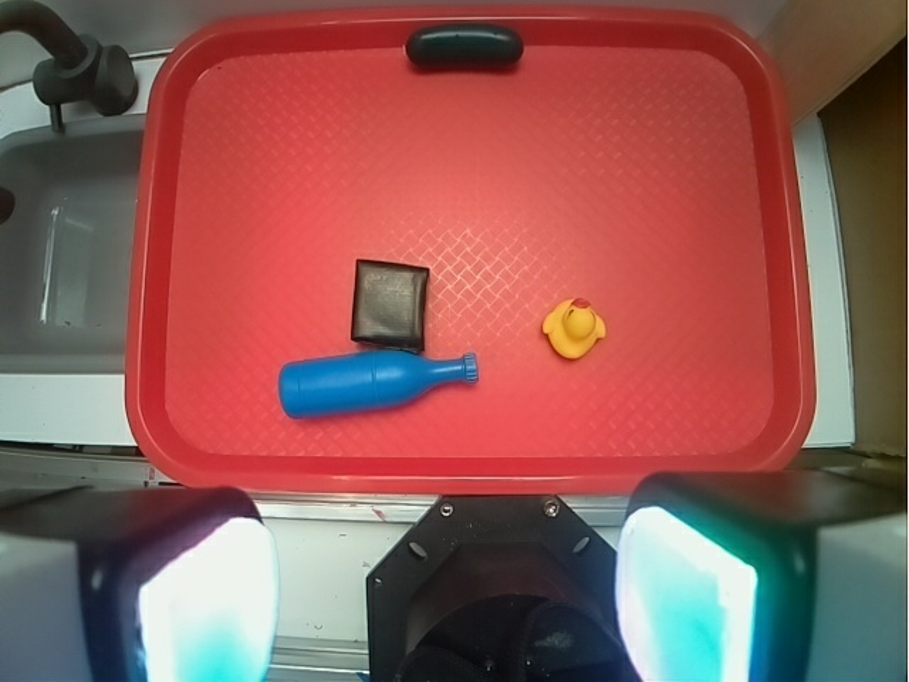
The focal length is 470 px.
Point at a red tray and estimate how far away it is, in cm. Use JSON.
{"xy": [469, 468], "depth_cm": 27.2}
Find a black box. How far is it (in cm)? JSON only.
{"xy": [391, 306], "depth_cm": 27.3}
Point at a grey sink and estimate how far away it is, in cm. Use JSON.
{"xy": [66, 270], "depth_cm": 32.7}
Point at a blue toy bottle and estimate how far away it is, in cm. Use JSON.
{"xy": [367, 381], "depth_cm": 26.2}
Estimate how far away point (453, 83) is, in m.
0.306
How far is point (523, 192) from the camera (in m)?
0.296
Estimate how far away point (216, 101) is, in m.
0.314
